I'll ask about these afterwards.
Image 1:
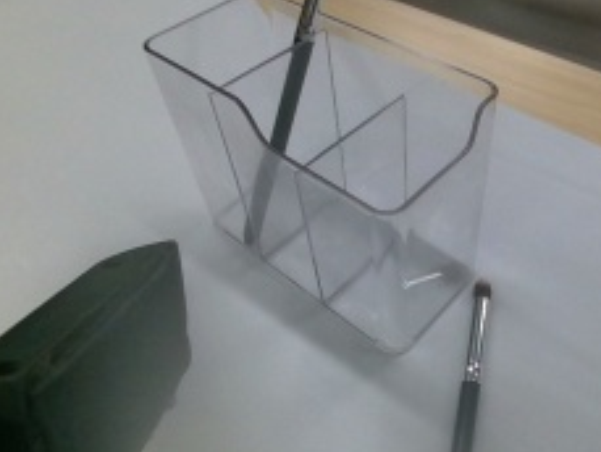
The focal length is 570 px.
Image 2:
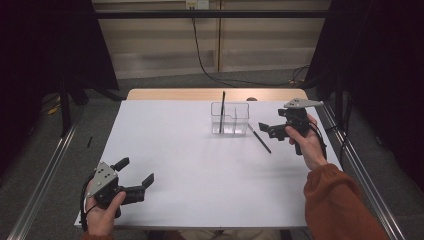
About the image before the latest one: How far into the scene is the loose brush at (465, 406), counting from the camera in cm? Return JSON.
{"result_cm": 20.8}
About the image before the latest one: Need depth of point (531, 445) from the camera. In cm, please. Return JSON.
{"result_cm": 19.9}
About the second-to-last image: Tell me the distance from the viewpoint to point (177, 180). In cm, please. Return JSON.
{"result_cm": 33.1}
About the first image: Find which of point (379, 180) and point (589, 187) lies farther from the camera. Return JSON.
{"result": "point (589, 187)"}
